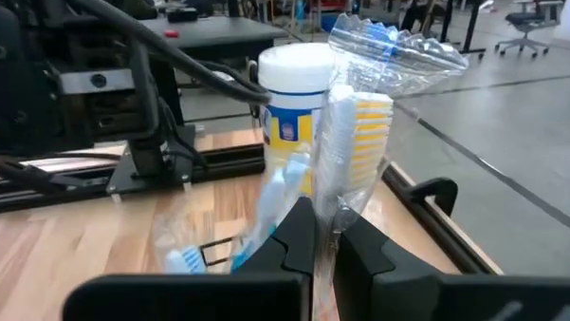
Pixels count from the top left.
**Question:** How much distance separates the camera from the plastic-wrapped toothbrush located at (357, 129)?
**Answer:** approx. 0.08 m

**Question:** Now determine: pixel (137, 84) or pixel (522, 33), which is farther from the camera?
**Answer:** pixel (522, 33)

**Question:** what is distance of pixel (496, 72) to the camera
**Answer:** approx. 3.99 m

**Question:** For this image, determine the depth of pixel (487, 103).
**Answer:** approx. 3.08 m

**Question:** whats closer to the camera pixel (151, 150) or pixel (17, 16)
**Answer:** pixel (17, 16)

